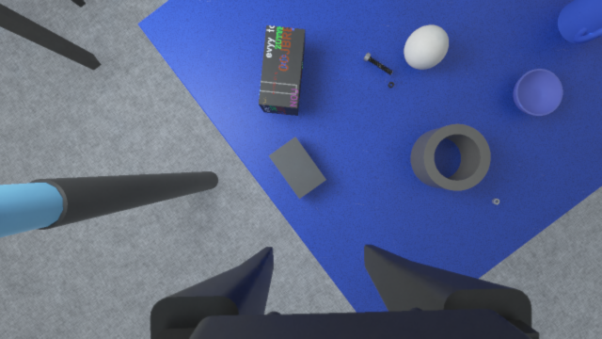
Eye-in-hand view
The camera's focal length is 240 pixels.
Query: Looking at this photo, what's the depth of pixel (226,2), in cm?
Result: Close to 43.8 cm.
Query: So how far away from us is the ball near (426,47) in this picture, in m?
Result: Approximately 0.378 m.
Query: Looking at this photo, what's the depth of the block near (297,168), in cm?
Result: 40.8 cm from the camera.
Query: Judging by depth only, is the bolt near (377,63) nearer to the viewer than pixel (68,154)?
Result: yes
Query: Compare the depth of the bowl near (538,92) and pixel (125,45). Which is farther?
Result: It's pixel (125,45).
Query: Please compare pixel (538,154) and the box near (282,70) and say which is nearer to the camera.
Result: The box near (282,70), I think.
